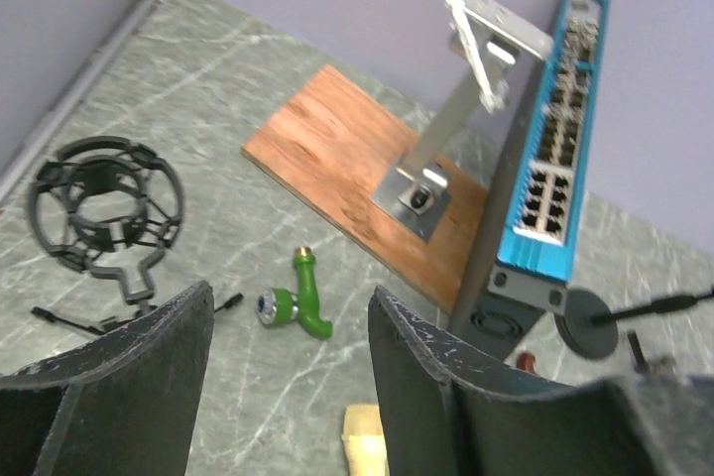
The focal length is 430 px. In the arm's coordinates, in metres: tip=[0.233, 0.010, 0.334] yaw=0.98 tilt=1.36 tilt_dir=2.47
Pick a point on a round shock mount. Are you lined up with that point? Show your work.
Round shock mount: at (83, 176)
Spot straight below the gripper: (187, 393)
Offset right in the picture ≈ -0.100 m
Offset up in the picture ≈ 0.103 m
Picture right, in the arm's axes = (cos(yaw), sin(yaw)) = (cos(0.98), sin(0.98)) = (0.557, 0.830)
Picture up, in the arm's axes = (-sin(yaw), cos(yaw)) = (-0.830, 0.557)
Move = offset right * picture right + offset up * picture up = -0.100 * (0.557, 0.830) + 0.103 * (-0.830, 0.557) = (-0.141, -0.026) m
New position = tip + move = (0.233, 0.010) + (-0.141, -0.026) = (0.092, -0.016) m
Length of the move = sqrt((-0.141)^2 + (-0.026)^2) = 0.143 m
Lined up (within 0.02 m)? 0.143 >= 0.02, so no
